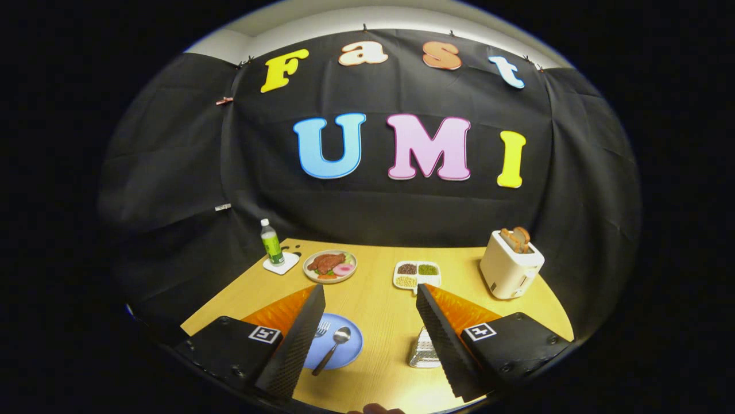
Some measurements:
Check whether the distance from the camera to the plate at (351, 351) exceeds 69cm.
=> no
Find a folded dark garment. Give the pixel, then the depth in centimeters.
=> not in this picture
Find the worktop. Give the pixel, then the depth in centimeters.
=> (378, 299), 48.4cm
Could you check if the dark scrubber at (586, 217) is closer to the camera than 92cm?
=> dark scrubber not visible
